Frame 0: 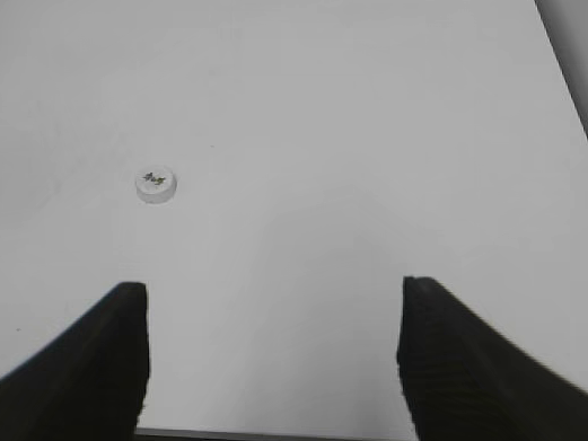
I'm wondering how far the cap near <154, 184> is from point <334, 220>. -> 139 mm.
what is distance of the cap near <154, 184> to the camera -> 420 mm.
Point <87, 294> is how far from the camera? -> 374 mm.
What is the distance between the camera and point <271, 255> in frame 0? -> 399 mm.
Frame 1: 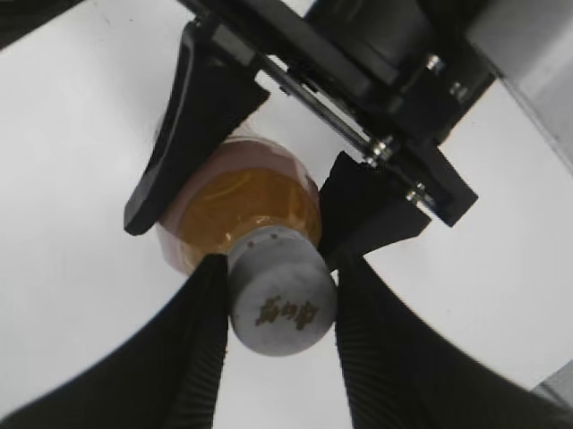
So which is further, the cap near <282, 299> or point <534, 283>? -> Point <534, 283>.
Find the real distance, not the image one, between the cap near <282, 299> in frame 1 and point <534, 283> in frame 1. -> 421 mm.
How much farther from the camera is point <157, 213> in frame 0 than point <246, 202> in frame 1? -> 273 mm.
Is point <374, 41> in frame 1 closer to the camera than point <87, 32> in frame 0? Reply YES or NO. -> YES.
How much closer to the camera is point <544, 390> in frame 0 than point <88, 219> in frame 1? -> 226 mm.
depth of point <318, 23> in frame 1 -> 128 mm.
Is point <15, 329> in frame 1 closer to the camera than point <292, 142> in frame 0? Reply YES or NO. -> YES.
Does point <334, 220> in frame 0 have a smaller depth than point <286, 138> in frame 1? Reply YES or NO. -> NO.
